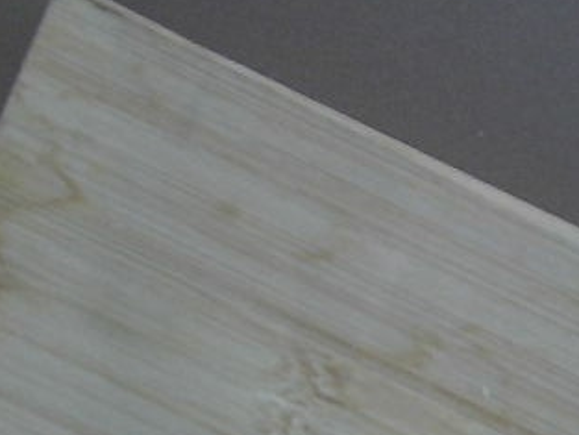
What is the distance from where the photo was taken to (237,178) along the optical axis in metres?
0.16

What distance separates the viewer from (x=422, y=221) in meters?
0.16

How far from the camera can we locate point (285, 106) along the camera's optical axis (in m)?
0.16

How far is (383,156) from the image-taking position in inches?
6.22

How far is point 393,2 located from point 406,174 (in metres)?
0.04

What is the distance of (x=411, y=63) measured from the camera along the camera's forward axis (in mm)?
172

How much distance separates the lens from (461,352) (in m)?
0.16

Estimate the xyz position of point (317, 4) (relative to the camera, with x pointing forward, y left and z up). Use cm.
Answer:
(17.4, -0.6, 4.3)

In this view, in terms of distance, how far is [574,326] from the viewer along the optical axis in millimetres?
154

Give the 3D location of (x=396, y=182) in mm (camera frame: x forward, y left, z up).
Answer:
(157, -20, 7)

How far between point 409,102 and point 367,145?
20 mm

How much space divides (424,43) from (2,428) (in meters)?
0.11

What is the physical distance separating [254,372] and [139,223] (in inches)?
1.37

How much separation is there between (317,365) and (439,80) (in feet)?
0.20

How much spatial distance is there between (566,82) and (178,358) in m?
0.09

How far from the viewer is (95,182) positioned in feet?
0.53

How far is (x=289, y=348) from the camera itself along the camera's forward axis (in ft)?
0.52

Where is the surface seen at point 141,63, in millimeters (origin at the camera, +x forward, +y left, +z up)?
(162, 27, 28)
